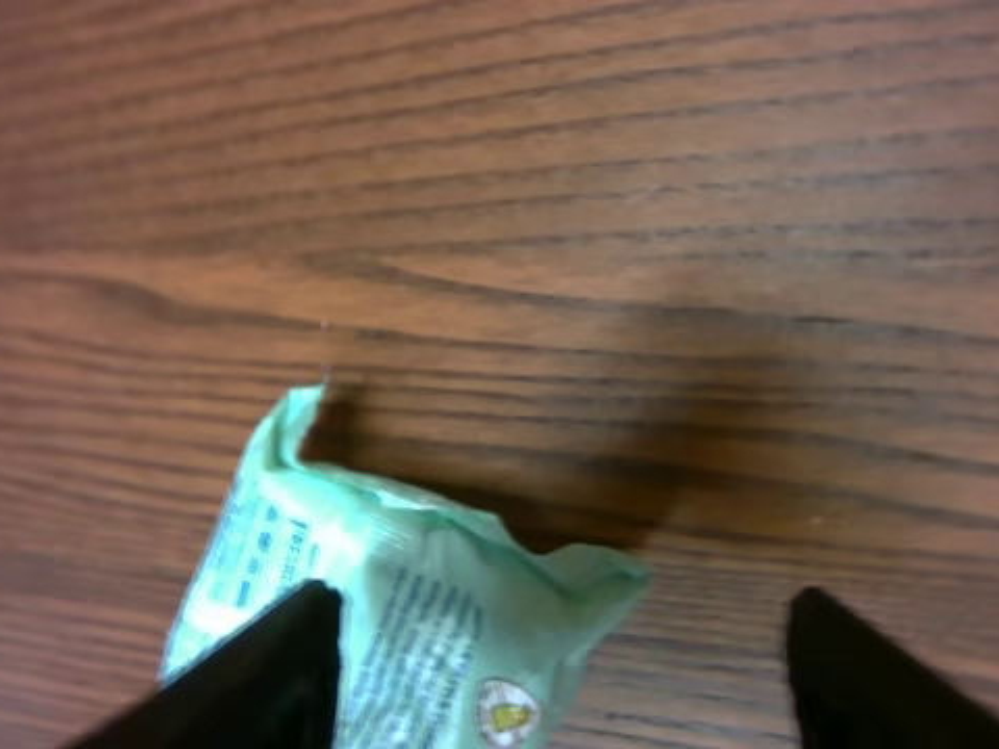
(1) How far is the teal packet at pixel [477, 616] beyond where the jaws currently end, along the gripper axis?
Solution: Around 0.4 inches forward.
(2) Side of the teal packet at pixel [477, 616] with respect to the end effector: left or right?
Solution: Hmm, left.
